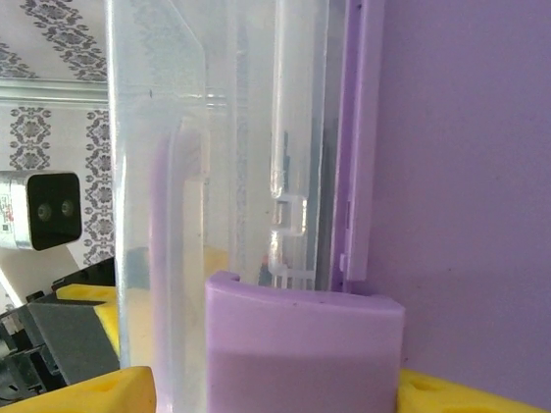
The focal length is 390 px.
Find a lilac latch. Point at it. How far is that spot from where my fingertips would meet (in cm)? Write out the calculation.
Where the fingertips would meet: at (263, 385), depth: about 9.3 cm
Lilac latch: at (305, 384), depth: about 8.0 cm
Forward = object depth - fingertip depth = 8.0 - 9.3 = -1.3 cm
Right of the fingertips: about 0.9 cm
Down from the fingertips: about -0.5 cm
Total distance = sqrt(forward^2 + right^2 + down^2) = sqrt((-1.3)^2 + 0.9^2 + (-0.5)^2) = 1.7 cm
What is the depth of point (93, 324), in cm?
15.7
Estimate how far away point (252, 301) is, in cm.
8.1
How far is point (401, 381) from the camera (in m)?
0.080
